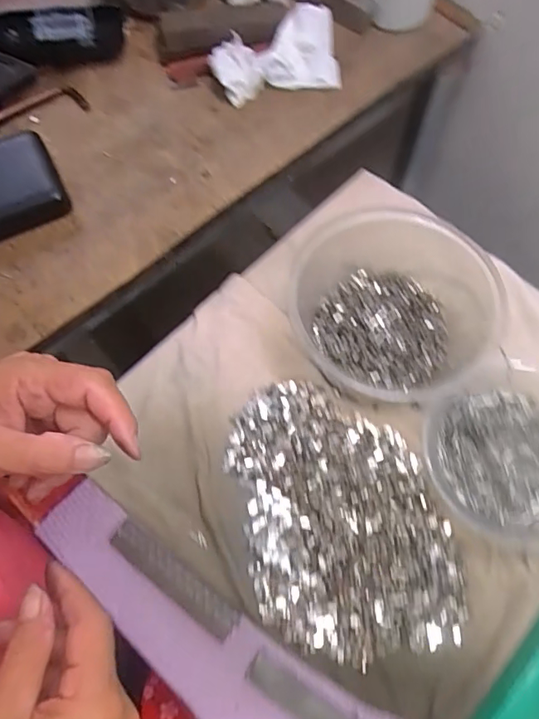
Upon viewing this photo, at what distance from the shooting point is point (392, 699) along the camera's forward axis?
12.02 inches

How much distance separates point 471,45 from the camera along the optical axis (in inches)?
18.87

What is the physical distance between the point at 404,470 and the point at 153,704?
381 mm

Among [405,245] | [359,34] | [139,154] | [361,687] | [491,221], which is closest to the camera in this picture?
[361,687]

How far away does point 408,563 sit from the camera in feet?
1.05

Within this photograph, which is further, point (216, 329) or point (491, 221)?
point (491, 221)

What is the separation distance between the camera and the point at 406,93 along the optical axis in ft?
1.62

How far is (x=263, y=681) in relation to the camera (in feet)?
1.04

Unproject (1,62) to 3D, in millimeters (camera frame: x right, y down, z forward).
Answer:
(-217, -241, 428)

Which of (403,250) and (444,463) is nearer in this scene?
(444,463)

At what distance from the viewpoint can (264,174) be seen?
0.42 m

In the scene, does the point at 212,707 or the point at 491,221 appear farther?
the point at 491,221

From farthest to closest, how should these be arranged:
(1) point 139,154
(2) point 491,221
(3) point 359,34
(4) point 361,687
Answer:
(2) point 491,221 → (3) point 359,34 → (1) point 139,154 → (4) point 361,687

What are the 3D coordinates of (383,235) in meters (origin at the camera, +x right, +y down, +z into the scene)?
(0.086, -0.093, 0.375)

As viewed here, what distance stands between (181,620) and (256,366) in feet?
0.59

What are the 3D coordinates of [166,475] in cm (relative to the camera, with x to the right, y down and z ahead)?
(-7.1, 8.1, 36.1)

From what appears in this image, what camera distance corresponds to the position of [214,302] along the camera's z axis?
1.383 ft

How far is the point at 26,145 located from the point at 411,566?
0.42 meters

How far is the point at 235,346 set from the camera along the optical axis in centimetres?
40.3

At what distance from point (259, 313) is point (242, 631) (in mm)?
228

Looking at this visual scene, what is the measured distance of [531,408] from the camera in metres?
0.35

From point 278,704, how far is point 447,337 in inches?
10.92

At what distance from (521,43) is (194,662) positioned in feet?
1.98
